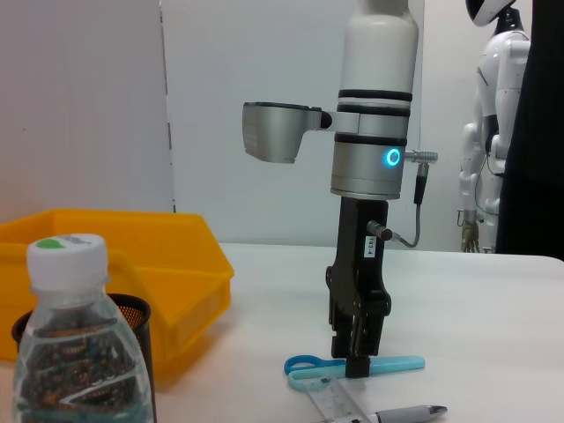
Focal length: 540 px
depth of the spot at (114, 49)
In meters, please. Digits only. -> 0.731
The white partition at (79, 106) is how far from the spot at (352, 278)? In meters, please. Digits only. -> 0.435
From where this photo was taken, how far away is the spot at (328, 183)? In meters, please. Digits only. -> 0.858
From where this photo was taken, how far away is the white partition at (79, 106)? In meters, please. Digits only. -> 0.665
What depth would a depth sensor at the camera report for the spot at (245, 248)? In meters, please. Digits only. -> 0.863
